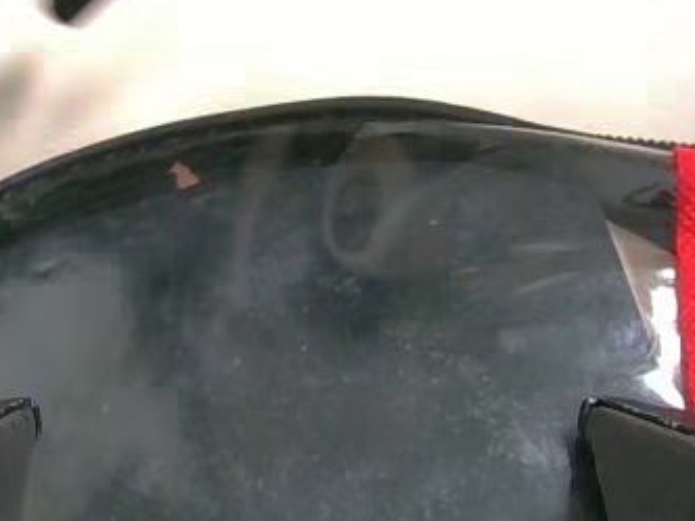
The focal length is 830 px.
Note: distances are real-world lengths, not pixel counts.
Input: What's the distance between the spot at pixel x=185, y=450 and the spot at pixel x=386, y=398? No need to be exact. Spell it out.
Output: One inch
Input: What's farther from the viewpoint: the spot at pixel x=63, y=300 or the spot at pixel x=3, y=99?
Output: The spot at pixel x=3, y=99
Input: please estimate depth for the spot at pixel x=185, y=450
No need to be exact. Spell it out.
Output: Four inches
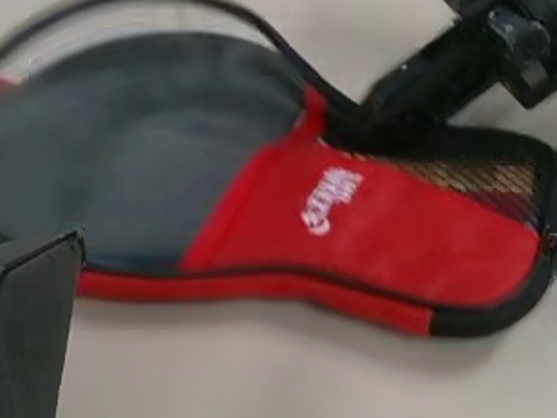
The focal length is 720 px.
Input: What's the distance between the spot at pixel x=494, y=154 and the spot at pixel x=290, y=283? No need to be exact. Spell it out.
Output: Four inches
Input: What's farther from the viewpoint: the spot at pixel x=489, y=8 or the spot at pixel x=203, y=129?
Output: The spot at pixel x=203, y=129
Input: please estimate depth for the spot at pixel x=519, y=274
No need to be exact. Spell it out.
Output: Ten inches
